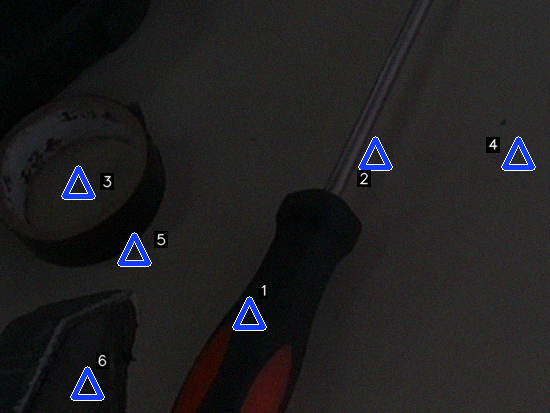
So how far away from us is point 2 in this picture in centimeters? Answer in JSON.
{"estimate_cm": 24.0}
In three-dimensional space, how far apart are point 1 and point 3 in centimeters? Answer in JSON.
{"estimate_cm": 7.8}
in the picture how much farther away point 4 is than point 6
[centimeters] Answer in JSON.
{"estimate_cm": 15.2}
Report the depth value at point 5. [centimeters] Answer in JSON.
{"estimate_cm": 23.6}
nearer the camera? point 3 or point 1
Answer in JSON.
{"estimate": "point 1"}
